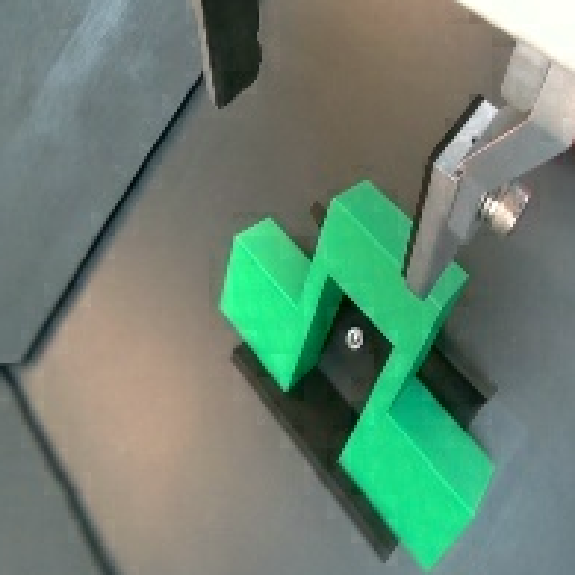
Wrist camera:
(1) Next: the black fixture seen at (x=305, y=405) or the spot at pixel (x=145, y=143), which is closer to the camera? Tell me briefly.
Solution: Should be the black fixture seen at (x=305, y=405).
(2) How far are the black fixture seen at (x=305, y=405) and the spot at pixel (x=358, y=505) from each other? In cm, please. Tell me briefly.
Solution: Close to 5.1 centimeters.
(3) What distance separates the spot at pixel (x=358, y=505) from the camera? In cm, please. Tell me briefly.
Solution: Roughly 24.3 centimeters from the viewpoint.
(4) Check whether the spot at pixel (x=476, y=252) lies at a greater depth than the spot at pixel (x=84, y=237). Reply YES or NO.
Solution: NO
